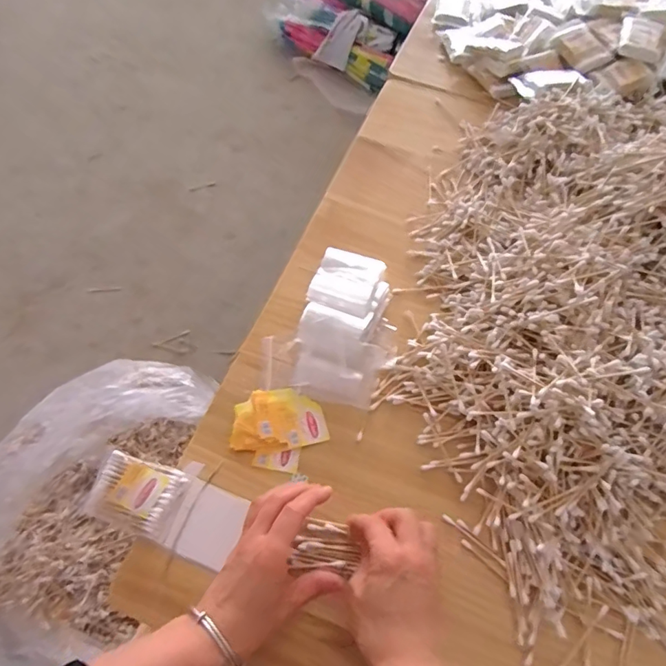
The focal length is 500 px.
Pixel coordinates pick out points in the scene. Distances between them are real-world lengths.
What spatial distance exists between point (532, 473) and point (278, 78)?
1.469 metres

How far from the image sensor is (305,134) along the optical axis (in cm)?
141.4

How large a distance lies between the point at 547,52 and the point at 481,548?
0.664 meters

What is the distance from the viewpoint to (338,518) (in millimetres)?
445

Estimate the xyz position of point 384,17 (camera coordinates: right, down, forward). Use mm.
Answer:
(149, -905, 1423)

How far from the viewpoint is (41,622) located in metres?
0.699

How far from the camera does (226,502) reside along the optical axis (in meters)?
0.450

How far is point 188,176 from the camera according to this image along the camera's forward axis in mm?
1276

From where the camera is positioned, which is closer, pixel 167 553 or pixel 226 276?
pixel 167 553

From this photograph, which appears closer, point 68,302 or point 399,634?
point 399,634

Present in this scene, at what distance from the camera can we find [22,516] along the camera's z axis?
75.1 cm

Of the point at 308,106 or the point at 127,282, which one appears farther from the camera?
the point at 308,106

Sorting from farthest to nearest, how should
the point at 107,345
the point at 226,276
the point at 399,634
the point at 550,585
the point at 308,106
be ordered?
1. the point at 308,106
2. the point at 226,276
3. the point at 107,345
4. the point at 550,585
5. the point at 399,634

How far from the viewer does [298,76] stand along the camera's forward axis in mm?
1533

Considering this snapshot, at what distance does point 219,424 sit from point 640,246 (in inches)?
18.20

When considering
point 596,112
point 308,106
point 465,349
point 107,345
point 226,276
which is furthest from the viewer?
point 308,106

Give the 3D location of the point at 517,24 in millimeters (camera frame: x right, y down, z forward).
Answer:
(281, -469, 754)

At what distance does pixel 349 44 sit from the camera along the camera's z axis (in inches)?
56.18

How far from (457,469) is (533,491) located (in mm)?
66

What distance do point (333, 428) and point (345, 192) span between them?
0.304 m

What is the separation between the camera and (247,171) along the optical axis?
1.296 metres

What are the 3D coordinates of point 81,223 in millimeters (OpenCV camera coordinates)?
(-597, -260, 1177)

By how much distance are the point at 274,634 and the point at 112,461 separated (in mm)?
206
